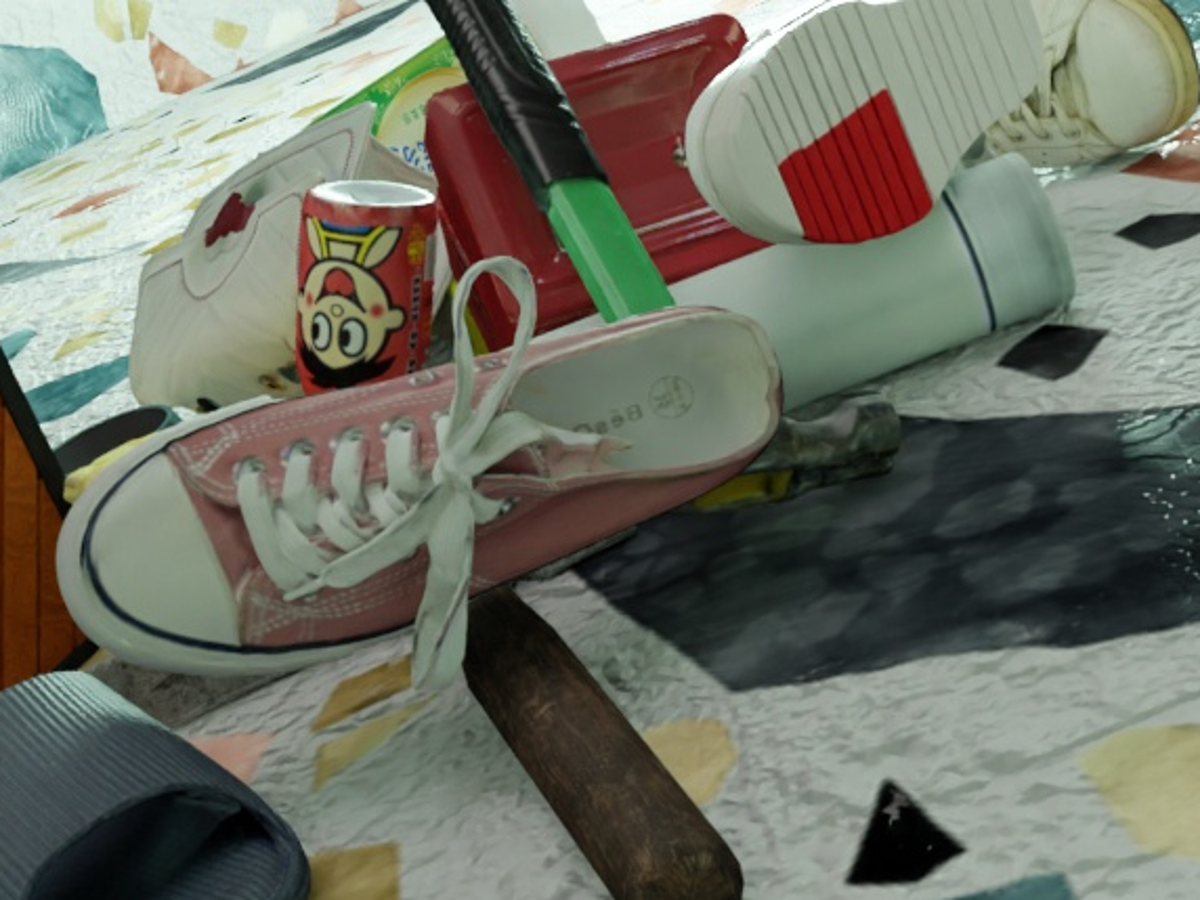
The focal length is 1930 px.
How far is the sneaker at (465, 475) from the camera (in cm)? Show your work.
Edge pixels: (117, 654), (753, 319)
Actual size across the line of sight ≈ 22.2 cm
Size in the image = √((753 - 117)² + (654 - 319)²) = 719 px
Depth = focal length · actual size / size in the image = 1930 · 22.2 / 719 = 59.6 cm
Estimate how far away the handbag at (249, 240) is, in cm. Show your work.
Edge pixels: (367, 106), (166, 406)
Actual size across the line of sight ≈ 19.2 cm
Size in the image = √((367 - 166)² + (406 - 106)²) = 361 px
Depth = focal length · actual size / size in the image = 1930 · 19.2 / 361 = 102.6 cm
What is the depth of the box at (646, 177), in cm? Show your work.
Edge pixels: (423, 131), (746, 41)
Actual size across the line of sight ≈ 15.3 cm
Size in the image = √((746 - 423)² + (131 - 41)²) = 335 px
Depth = focal length · actual size / size in the image = 1930 · 15.3 / 335 = 88.1 cm
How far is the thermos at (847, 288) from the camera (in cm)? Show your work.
Edge pixels: (676, 303), (1028, 165)
Actual size across the line of sight ≈ 15.3 cm
Size in the image = √((1028 - 676)² + (303 - 165)²) = 378 px
Depth = focal length · actual size / size in the image = 1930 · 15.3 / 378 = 78.1 cm
